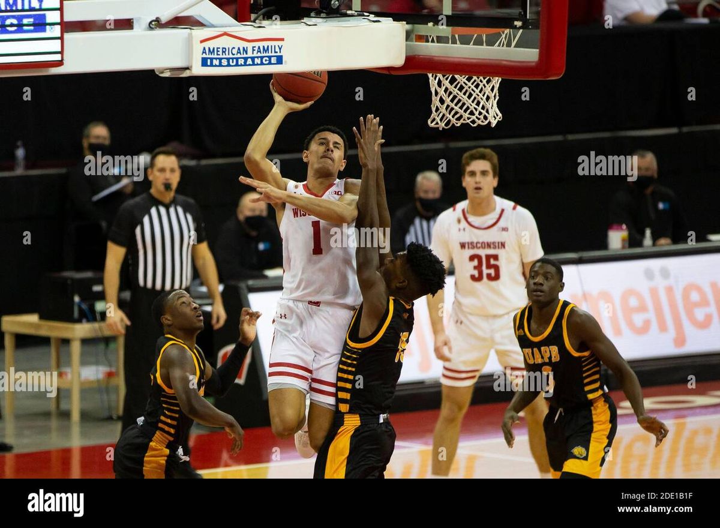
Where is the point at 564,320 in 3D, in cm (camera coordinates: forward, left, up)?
(726, -109, -30)

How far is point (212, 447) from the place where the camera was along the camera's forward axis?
10.4 meters

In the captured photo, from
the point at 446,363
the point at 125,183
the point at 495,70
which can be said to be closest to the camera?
the point at 495,70

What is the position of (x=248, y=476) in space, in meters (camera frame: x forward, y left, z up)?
(9.42, 0.77, -1.47)

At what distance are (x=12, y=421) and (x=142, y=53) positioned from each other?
5.91 metres

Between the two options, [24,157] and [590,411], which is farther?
[24,157]

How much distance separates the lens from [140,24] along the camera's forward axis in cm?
617

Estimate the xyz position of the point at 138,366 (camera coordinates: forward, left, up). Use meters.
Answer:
(9.44, 1.54, -0.71)

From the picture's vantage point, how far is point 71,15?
6.19 metres

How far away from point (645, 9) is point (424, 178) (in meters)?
4.99

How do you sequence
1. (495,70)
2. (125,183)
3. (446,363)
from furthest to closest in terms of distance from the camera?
1. (125,183)
2. (446,363)
3. (495,70)

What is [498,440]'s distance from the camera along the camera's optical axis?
1038 centimetres

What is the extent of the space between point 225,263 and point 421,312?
1.79 meters

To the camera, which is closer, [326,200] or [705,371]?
[326,200]

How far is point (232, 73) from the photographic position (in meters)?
6.18

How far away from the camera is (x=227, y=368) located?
23.8 feet

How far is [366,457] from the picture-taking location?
682 centimetres

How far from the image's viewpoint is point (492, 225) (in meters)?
9.37

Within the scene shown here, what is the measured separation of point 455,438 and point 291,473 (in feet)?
3.98

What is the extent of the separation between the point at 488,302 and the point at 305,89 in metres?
2.81

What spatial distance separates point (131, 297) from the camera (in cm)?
970

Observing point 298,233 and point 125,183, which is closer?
point 298,233

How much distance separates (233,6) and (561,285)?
7.17 meters
